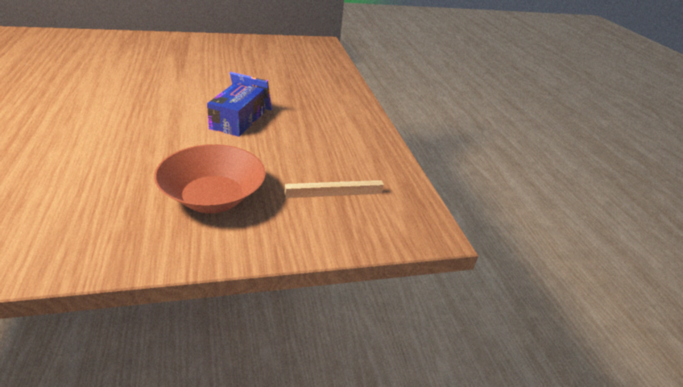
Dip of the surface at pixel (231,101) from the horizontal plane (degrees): 0
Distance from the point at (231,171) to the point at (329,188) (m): 0.149
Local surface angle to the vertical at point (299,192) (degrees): 2
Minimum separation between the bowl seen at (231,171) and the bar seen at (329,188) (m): 0.038
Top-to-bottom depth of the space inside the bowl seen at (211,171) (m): 0.036
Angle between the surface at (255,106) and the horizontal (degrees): 90
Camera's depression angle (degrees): 36
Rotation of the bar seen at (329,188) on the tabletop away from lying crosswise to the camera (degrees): 12
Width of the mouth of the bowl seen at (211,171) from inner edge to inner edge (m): 0.143
